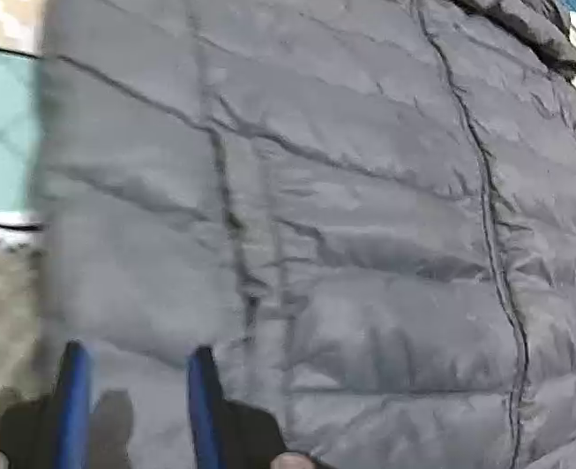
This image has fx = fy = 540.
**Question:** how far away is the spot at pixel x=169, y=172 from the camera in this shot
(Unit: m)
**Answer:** About 0.201 metres.

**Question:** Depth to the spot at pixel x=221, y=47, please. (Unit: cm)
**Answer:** Roughly 25.1 centimetres.

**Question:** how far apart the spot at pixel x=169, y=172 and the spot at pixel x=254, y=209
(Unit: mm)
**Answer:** 37 millimetres or so.

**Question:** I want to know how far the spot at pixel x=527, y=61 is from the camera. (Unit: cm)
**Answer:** Looks like 44.5 centimetres.

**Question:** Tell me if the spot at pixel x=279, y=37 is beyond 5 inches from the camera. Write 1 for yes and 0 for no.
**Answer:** 1

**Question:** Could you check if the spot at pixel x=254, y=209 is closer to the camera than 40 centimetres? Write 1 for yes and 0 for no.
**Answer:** 1

